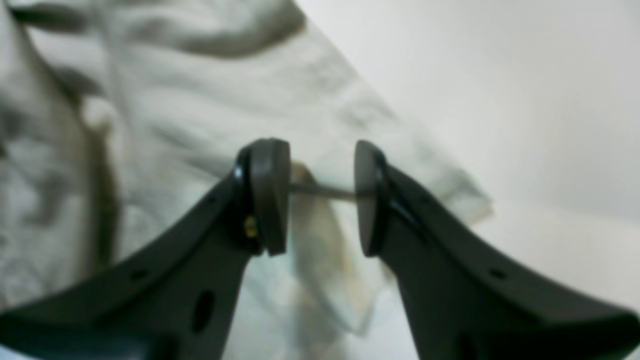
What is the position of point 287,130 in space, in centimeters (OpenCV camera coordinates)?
(-1.5, -2.2, 12.1)

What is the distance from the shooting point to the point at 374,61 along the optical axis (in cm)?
11.7

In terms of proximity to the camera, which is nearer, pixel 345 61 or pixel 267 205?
pixel 267 205

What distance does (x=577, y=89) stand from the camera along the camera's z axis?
11.1 cm

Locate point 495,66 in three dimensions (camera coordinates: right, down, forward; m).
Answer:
(0.072, -0.047, 0.112)

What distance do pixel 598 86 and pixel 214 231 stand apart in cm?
15.5

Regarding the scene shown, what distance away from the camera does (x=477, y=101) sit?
115mm

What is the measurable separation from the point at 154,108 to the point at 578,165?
18.9 centimetres

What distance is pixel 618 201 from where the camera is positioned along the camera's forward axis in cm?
11.5

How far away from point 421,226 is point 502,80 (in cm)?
8.4

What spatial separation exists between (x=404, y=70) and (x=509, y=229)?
8.3 cm

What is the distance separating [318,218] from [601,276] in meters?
0.128

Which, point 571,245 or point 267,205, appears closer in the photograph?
point 267,205

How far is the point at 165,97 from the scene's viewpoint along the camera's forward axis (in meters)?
0.127

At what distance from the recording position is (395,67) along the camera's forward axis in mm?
116

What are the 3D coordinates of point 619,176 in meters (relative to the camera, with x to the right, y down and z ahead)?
(0.126, -0.002, 0.114)

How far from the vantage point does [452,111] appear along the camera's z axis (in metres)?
0.116

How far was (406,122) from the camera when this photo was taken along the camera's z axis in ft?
0.389

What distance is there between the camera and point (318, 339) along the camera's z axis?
5.18 inches
